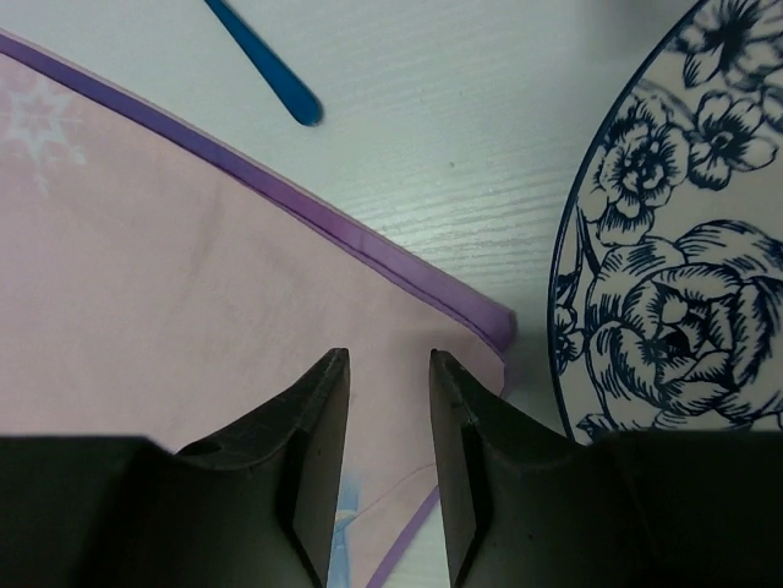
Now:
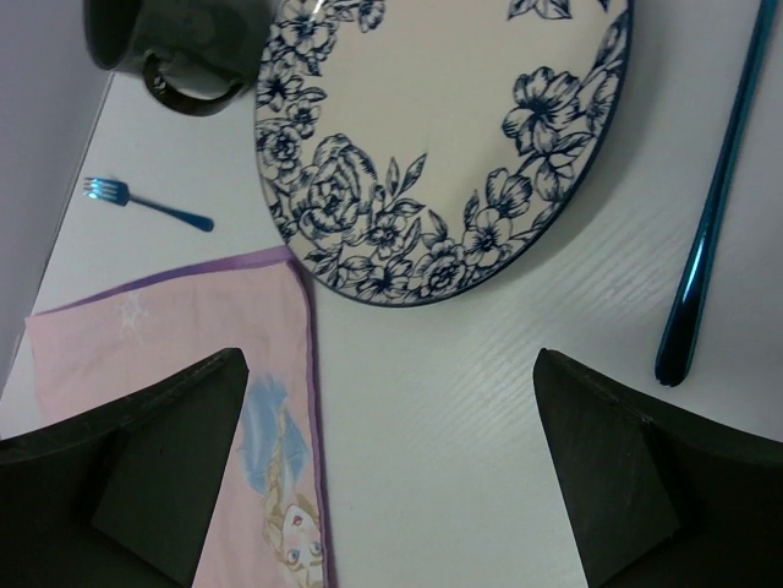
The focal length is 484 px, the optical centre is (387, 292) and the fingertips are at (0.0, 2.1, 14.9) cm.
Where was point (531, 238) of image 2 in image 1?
out of view
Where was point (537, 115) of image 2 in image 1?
out of view
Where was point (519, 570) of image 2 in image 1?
out of view
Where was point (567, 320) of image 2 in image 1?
out of view
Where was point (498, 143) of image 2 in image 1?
out of view
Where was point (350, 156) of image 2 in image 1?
[770, 303]
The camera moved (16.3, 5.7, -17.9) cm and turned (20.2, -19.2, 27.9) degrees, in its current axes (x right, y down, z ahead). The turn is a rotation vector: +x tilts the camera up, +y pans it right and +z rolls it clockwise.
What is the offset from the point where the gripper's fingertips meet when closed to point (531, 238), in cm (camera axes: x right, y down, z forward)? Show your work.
In image 1: out of view, so can't triangulate
Depth ≈ 19.0 cm
Right of the camera = (x - centre x) · depth / focal length = (531 - 387) · 19.0 / 484 = 5.7 cm
Down from the camera = (y - centre y) · depth / focal length = (238 - 292) · 19.0 / 484 = -2.1 cm
Offset = (right, down, depth) - fingertips = (5.7, -2.1, 19.0) - (0.0, 2.1, 14.9) = (5.7, -4.2, 4.1) cm
Is that point where the fingertips would close? no
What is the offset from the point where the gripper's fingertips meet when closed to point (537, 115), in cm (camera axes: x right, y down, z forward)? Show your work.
In image 1: out of view, so can't triangulate
Depth ≈ 20.3 cm
Right of the camera = (x - centre x) · depth / focal length = (537 - 387) · 20.3 / 484 = 6.3 cm
Down from the camera = (y - centre y) · depth / focal length = (115 - 292) · 20.3 / 484 = -7.4 cm
Offset = (right, down, depth) - fingertips = (6.3, -7.4, 20.3) - (0.0, 2.1, 14.9) = (6.3, -9.5, 5.4) cm
Is that point where the fingertips would close? no
